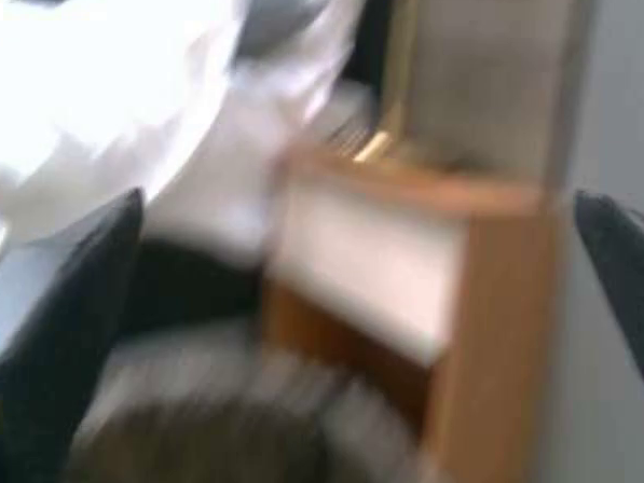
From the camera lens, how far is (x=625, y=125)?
2.613 ft

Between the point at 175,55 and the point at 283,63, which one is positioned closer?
the point at 175,55

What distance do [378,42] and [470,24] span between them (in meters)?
0.189

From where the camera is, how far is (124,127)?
0.590 metres

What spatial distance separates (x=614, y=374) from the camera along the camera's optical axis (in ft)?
2.763

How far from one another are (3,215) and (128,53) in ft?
0.631

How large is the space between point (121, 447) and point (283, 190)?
0.639 m

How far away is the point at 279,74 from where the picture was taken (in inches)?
34.60

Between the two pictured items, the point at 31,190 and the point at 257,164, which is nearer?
the point at 31,190

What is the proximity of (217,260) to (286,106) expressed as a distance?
22.7 cm

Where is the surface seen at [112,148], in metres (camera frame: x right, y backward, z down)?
(-0.239, -0.589, -0.080)

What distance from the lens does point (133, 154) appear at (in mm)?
598

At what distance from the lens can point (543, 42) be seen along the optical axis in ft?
2.884

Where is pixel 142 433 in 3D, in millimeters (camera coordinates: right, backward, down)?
(-102, -299, 82)

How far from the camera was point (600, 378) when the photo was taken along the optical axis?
860mm

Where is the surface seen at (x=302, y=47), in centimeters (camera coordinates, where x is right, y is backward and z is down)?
(-3.5, -91.8, -25.9)

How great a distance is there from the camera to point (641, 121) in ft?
2.557

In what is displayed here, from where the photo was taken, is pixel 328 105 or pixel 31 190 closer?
pixel 31 190

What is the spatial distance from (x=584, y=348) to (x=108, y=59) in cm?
79.0

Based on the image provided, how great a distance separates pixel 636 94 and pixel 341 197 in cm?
46.1

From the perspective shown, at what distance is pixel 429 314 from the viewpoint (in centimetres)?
72.0
